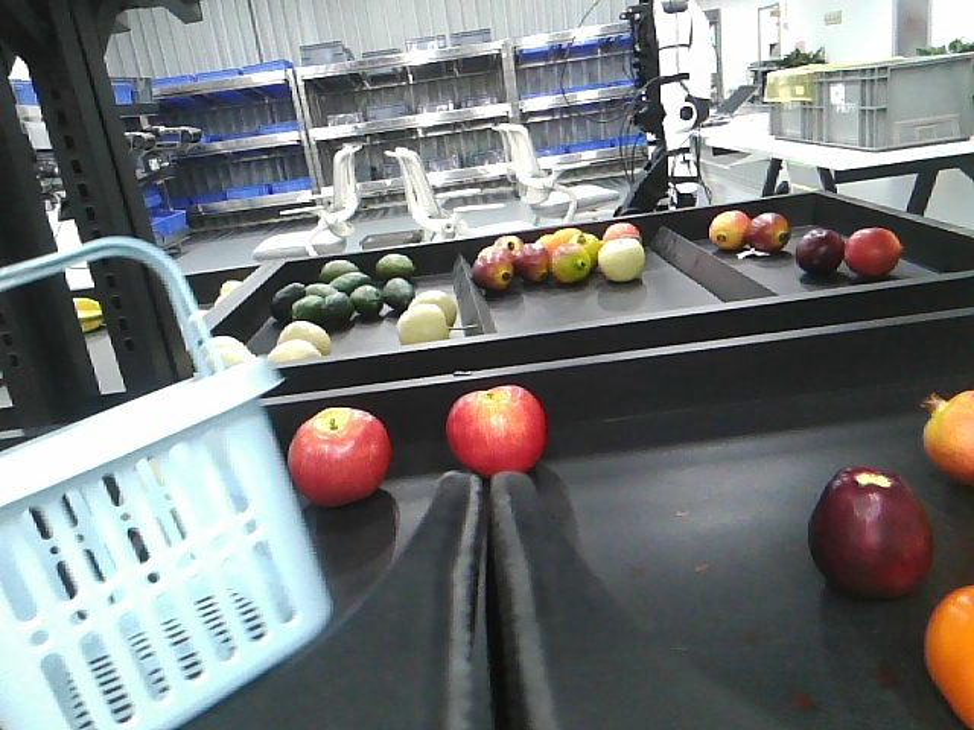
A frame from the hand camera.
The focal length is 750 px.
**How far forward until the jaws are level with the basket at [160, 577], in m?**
Looks like 0.229 m.

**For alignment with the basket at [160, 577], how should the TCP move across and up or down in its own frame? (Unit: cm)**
The alignment correction needed for the basket at [160, 577] in the gripper's own frame is 16.8 cm to the left and 18.7 cm down.

